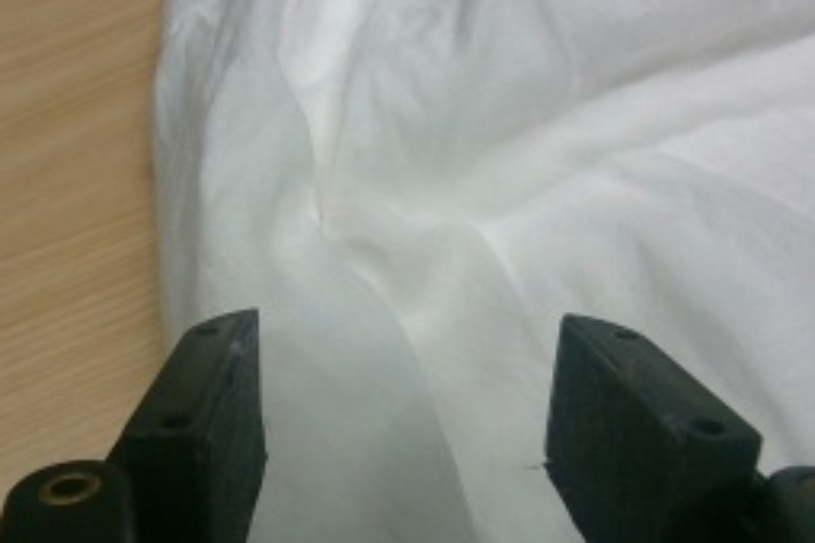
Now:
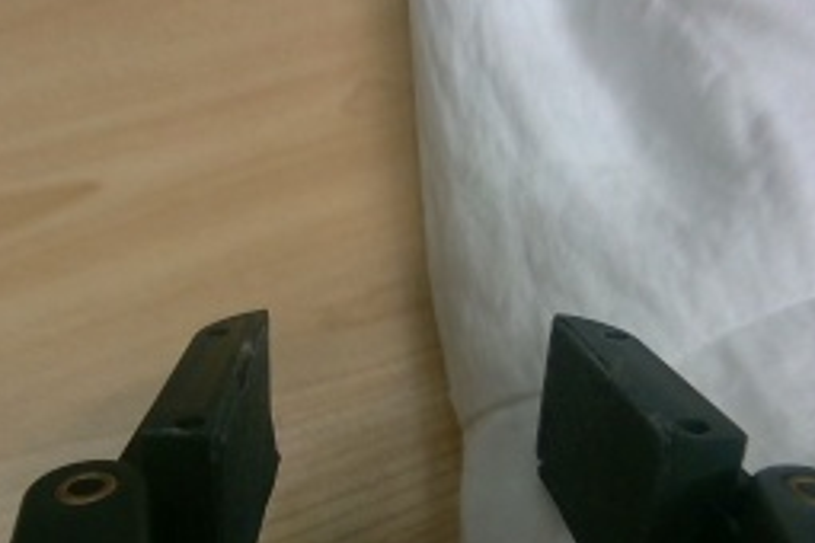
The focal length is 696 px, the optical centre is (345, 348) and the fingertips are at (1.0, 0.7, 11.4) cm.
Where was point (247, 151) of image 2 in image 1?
[91, 72]
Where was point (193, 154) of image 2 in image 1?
[51, 79]
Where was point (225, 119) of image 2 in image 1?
[74, 53]
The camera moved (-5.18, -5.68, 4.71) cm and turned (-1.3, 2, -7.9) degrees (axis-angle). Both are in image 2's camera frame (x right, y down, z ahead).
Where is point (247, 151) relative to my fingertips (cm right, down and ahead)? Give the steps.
Same point in image 1: (91, 72)
Lens distortion: small
Corrected for the turn = (91, 72) rotated by (1.3, -2, 7.9) degrees = (103, 15)
Parallax in x = 103 - 247 = -144 px
Pixels from centre = 103 - 345 = -242 px
Depth = (focal length × move right - pixels from centre × move ahead) / parallax = (696 × (-5.18) - (-242) × 4.71) / (-144) = (-3605.28 - (-1139.82)) / (-144) = -2465.46 / (-144) = 17.1 cm
Right of the camera = (x - centre x) × depth / focal length = (247 - 345) × 17.1 / 696 = -2.4 cm
Down from the camera = (y - centre y) × depth / focal length = (151 - 348) × 17.1 / 696 = -4.8 cm
From the fingertips = (right, down, depth) - fingertips = (-2.4, -4.8, 17.1) - (1.0, 0.7, 11.4) = (-3.4, -5.5, 5.7) cm
Between the fingers? no
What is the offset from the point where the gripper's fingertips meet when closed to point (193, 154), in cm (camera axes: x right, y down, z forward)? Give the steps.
Same point in image 1: (51, 79)
Lens distortion: small
Corrected for the turn = (51, 79) rotated by (1.3, -2, 7.9) degrees = (61, 16)
Parallax in y = 16 - 154 = -138 px
Pixels from centre = 16 - 348 = -332 px
Depth = (focal length × move down - pixels from centre × move ahead) / parallax = (696 × (-5.68) - (-332) × 4.71) / (-138) = (-3953.28 - (-1563.72)) / (-138) = -2389.56 / (-138) = 17.3 cm
Right of the camera = (x - centre x) × depth / focal length = (193 - 345) × 17.3 / 696 = -3.8 cm
Down from the camera = (y - centre y) × depth / focal length = (154 - 348) × 17.3 / 696 = -4.8 cm
From the fingertips = (right, down, depth) - fingertips = (-3.8, -4.8, 17.3) - (1.0, 0.7, 11.4) = (-4.8, -5.5, 5.9) cm
Between the fingers? no
